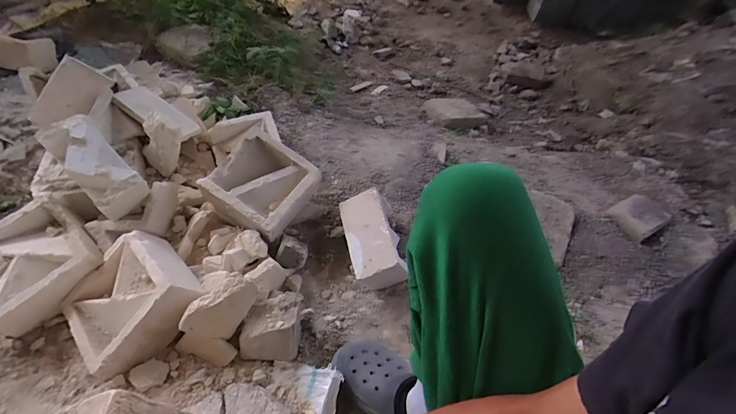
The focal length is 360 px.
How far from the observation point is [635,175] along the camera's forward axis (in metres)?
1.064

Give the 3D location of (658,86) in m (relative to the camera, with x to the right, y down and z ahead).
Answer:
(1.055, -0.436, 1.324)

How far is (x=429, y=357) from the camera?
429mm

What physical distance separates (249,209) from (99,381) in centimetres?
40.1

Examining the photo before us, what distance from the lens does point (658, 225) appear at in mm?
891

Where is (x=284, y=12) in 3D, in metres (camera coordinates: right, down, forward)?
(-0.398, -0.927, 1.737)

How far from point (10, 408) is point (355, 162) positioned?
2.813 ft

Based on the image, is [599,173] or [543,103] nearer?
[599,173]

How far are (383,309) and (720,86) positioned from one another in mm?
1436

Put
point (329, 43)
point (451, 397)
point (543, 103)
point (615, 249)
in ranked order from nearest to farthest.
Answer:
1. point (451, 397)
2. point (615, 249)
3. point (543, 103)
4. point (329, 43)

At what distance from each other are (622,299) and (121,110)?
1.247 metres

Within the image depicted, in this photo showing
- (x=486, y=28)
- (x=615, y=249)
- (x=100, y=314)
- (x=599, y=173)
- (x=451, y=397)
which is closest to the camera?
(x=451, y=397)

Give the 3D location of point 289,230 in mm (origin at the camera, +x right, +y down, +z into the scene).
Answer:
(-196, 59, 914)

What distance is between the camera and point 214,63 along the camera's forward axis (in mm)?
1188

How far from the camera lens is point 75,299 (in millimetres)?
714

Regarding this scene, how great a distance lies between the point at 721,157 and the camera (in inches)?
43.68

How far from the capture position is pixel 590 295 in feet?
2.594

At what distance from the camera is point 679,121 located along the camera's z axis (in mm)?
1205

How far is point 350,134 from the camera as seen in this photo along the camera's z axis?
1.138 m

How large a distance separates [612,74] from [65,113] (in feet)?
5.959

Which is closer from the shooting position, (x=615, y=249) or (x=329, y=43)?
(x=615, y=249)

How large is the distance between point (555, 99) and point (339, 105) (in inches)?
38.09
